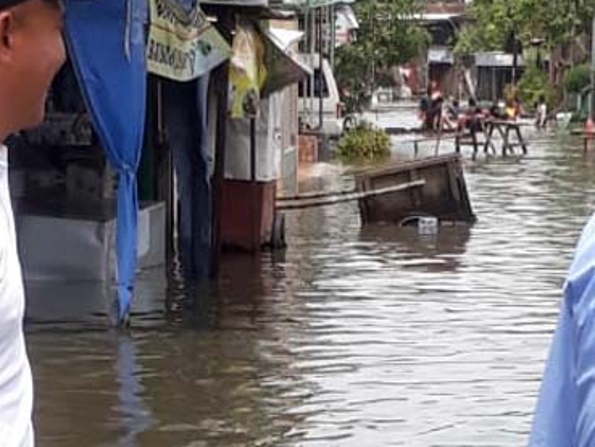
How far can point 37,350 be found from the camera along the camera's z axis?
421 inches

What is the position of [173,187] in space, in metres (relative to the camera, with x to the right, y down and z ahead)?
(-1.02, -0.29, 14.88)

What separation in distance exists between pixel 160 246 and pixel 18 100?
12.1 metres

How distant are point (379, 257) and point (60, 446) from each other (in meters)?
8.25

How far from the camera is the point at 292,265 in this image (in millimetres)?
15425

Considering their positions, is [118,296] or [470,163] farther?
[470,163]

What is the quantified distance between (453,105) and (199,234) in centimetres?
3684

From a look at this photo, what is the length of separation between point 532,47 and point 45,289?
49.9 m

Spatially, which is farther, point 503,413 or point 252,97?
point 252,97

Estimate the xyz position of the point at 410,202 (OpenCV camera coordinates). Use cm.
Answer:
(118, -22, 1889)

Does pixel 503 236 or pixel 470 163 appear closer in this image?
pixel 503 236

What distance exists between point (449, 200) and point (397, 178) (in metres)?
0.64

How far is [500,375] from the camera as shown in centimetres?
999

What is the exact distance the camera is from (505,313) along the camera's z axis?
12411 millimetres

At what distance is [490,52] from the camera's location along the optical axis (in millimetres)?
71260

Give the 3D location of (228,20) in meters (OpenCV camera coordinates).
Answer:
(-0.51, -1.51, 13.46)

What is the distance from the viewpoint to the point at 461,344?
11.1 m

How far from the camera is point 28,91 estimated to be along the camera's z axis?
2705mm

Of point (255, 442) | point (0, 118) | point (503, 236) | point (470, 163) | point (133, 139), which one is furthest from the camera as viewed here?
point (470, 163)

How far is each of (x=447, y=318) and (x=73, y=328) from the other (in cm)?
255

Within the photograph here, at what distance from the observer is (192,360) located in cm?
1051

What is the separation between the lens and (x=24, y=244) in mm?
12684

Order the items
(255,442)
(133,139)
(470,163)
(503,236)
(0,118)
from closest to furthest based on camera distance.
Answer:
(0,118) → (255,442) → (133,139) → (503,236) → (470,163)
